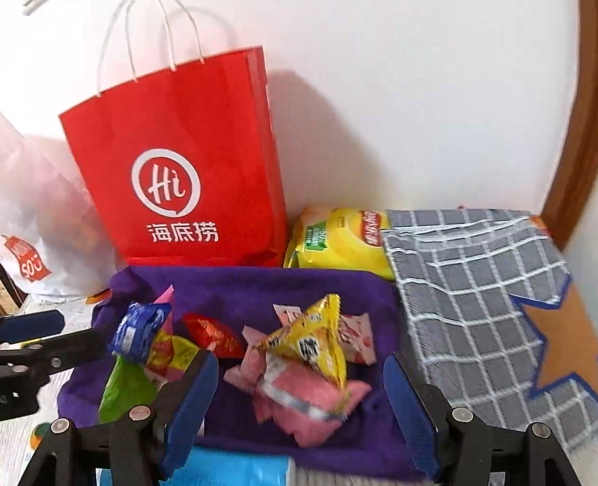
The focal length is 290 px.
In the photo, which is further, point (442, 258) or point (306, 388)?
point (442, 258)

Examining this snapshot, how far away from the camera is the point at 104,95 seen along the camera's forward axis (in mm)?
216

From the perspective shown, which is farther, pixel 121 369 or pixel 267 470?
pixel 121 369

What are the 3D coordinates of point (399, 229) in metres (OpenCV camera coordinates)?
(0.122, -0.018, 0.343)

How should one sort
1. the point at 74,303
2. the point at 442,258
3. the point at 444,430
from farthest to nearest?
the point at 74,303
the point at 442,258
the point at 444,430

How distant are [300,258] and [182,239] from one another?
0.143m

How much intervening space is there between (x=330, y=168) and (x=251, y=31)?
21.1 centimetres

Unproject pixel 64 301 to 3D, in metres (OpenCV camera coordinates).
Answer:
(-0.387, 0.082, 0.362)

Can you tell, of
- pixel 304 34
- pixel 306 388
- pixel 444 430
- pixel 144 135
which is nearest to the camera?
pixel 444 430

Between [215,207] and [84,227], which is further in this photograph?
[84,227]

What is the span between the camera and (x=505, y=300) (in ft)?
0.921

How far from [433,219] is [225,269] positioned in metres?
0.270

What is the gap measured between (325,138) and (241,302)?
0.757 feet

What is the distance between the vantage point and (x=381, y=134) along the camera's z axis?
1.165 feet

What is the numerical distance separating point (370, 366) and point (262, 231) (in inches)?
6.98

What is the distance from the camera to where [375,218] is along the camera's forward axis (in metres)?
0.388

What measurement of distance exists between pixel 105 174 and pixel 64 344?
0.235 metres

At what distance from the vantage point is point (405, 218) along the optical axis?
363 millimetres

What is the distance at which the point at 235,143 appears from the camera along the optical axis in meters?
0.252

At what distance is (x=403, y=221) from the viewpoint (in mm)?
360

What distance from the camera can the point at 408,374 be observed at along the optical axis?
0.081 metres

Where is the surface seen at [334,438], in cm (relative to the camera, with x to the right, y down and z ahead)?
(3.0, 16.2, 20.6)

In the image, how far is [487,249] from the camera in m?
0.322
